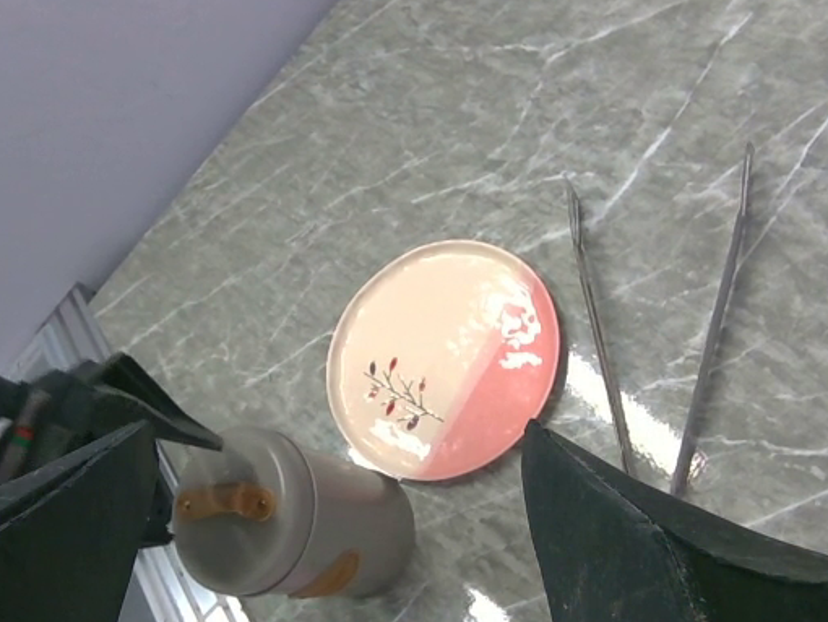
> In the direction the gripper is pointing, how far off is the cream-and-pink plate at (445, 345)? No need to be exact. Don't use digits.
twenty-seven centimetres
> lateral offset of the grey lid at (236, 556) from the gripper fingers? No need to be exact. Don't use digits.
left seven centimetres
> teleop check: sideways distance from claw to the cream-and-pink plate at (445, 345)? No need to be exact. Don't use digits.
right eight centimetres
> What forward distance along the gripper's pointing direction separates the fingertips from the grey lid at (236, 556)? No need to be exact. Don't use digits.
seven centimetres
